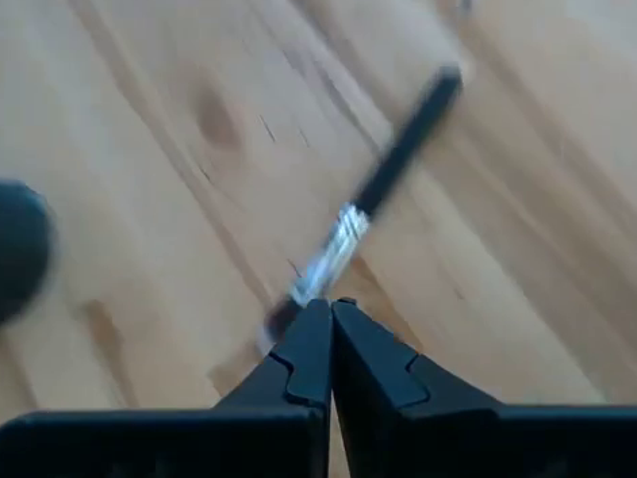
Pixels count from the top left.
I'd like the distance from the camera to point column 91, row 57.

In camera coordinates, point column 91, row 57 has a depth of 23.8 centimetres.

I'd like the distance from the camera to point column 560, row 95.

In camera coordinates, point column 560, row 95 has a depth of 18.6 centimetres.

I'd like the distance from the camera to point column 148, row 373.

In camera coordinates, point column 148, row 373 has a depth of 20.2 centimetres.

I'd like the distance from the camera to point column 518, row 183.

In camera coordinates, point column 518, row 183 has a depth of 18.4 centimetres.

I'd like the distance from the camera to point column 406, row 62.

In camera coordinates, point column 406, row 62 has a depth of 20.1 centimetres.

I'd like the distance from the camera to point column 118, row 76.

In camera coordinates, point column 118, row 76 has a depth of 23.2 centimetres.

